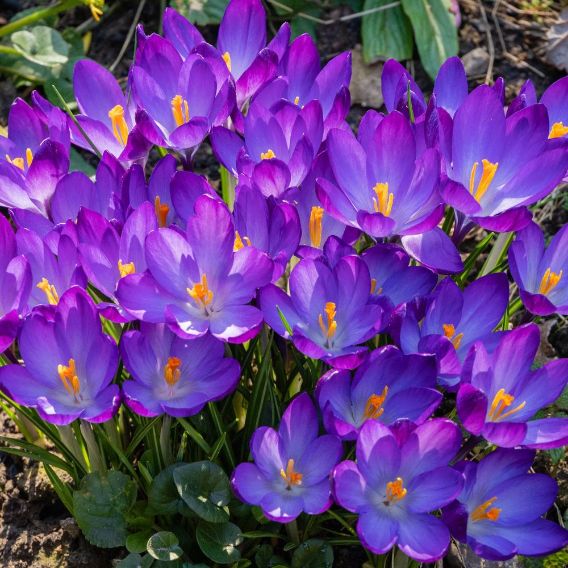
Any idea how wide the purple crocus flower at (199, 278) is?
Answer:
~0.065m
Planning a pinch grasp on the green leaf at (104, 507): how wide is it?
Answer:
~0.033m
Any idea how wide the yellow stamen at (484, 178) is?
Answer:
~0.009m
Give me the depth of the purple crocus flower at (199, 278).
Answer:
~0.471m
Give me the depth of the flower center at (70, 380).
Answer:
~0.453m
